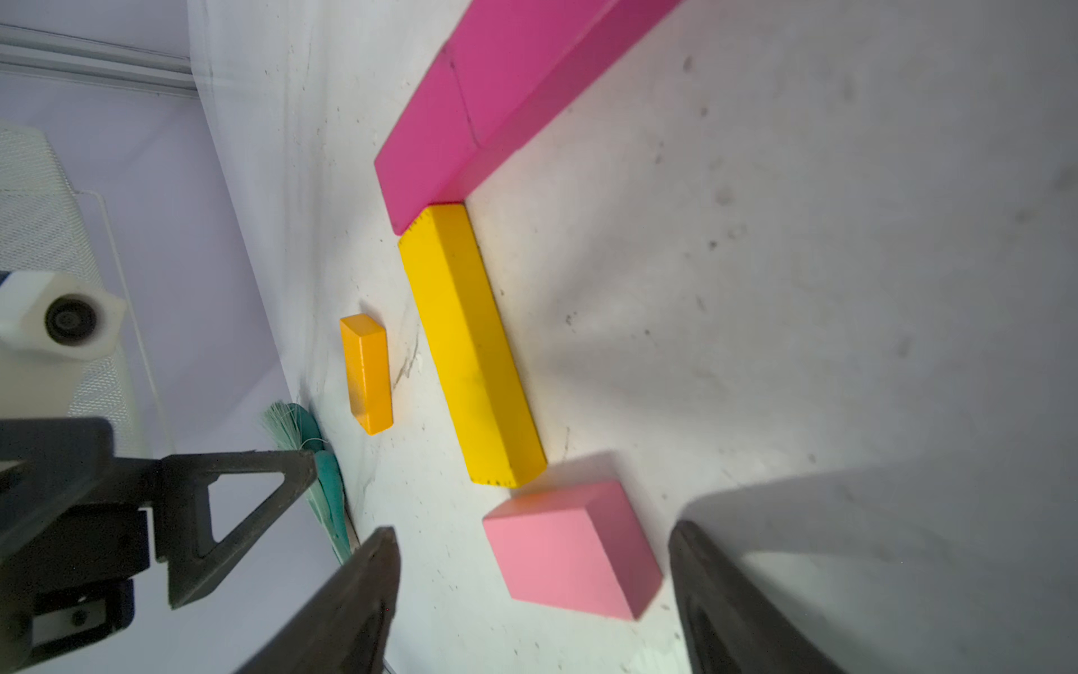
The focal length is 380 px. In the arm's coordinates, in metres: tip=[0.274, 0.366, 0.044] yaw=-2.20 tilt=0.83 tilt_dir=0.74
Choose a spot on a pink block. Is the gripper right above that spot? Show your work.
Pink block: at (571, 552)
Spot straight below the gripper: (575, 513)
Offset right in the picture ≈ -0.001 m
Offset up in the picture ≈ -0.013 m
Picture right, in the arm's axes = (cos(yaw), sin(yaw)) = (cos(-2.20), sin(-2.20)) = (-0.589, -0.808)
Picture up, in the arm's axes = (-sin(yaw), cos(yaw)) = (0.808, -0.589)
Move = offset right × picture right + offset up × picture up = -0.001 × (-0.589, -0.808) + (-0.013) × (0.808, -0.589) = (-0.010, 0.008) m
Goal = tip + move = (0.274, 0.366) + (-0.010, 0.008) = (0.264, 0.374) m
Length of the move = √((-0.010)² + 0.008²) = 0.013 m
Lined up (within 0.02 m)? 0.013 < 0.02, so yes
